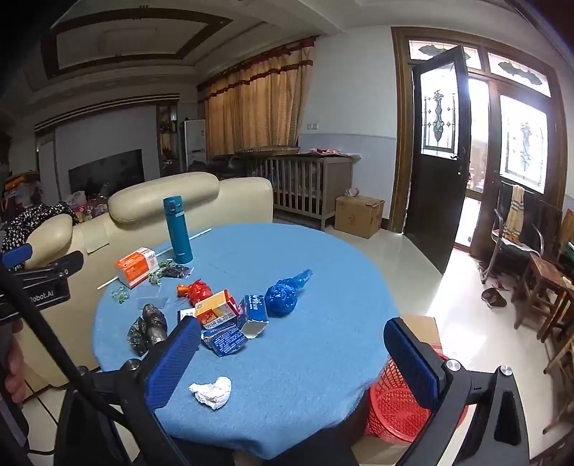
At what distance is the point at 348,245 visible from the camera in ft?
2.65

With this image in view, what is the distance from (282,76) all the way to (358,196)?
86.43 inches

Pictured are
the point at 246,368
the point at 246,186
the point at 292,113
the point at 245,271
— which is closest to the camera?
the point at 246,368

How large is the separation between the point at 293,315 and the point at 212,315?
0.18 meters

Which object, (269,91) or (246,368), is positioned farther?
(269,91)

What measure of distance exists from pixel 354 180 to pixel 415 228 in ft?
3.25

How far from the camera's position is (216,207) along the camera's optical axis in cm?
101.2

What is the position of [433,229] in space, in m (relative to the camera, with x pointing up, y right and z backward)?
(0.223, 1.429, -1.865)

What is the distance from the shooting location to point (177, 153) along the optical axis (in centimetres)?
407.5

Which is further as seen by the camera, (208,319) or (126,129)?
(126,129)

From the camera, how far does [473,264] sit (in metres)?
1.80

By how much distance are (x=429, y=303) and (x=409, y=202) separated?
4.666 ft

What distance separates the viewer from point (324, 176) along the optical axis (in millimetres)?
2176

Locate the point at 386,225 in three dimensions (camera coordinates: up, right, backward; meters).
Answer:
(0.331, 1.216, -2.590)

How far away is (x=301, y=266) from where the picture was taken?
676 mm

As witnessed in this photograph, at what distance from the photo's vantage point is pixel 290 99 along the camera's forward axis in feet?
8.76

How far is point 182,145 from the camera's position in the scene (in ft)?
12.85
